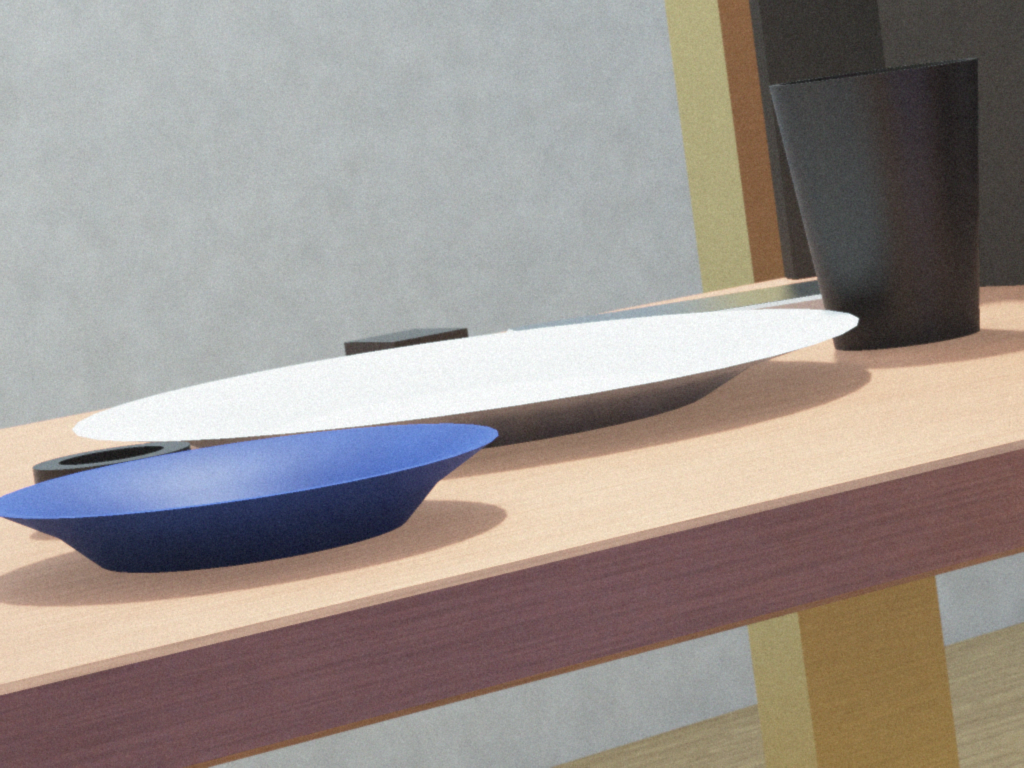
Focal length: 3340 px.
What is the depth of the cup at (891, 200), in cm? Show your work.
Real span ≈ 9.8 cm
Opposite edges: (873, 70), (912, 345)
Span in the image = √((912 − 873)² + (345 − 70)²) = 278 px
Depth = focal length × real span / span in the image = 3340 × 9.8 / 278 = 117.7 cm
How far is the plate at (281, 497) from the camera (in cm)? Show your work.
Real span ≈ 10.8 cm
Opposite edges: (42, 532), (449, 473)
Span in the image = √((449 − 42)² + (532 − 473)²) = 411 px
Depth = focal length × real span / span in the image = 3340 × 10.8 / 411 = 87.8 cm
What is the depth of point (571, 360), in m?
1.212
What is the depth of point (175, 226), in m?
4.623
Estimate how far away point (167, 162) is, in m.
4.616
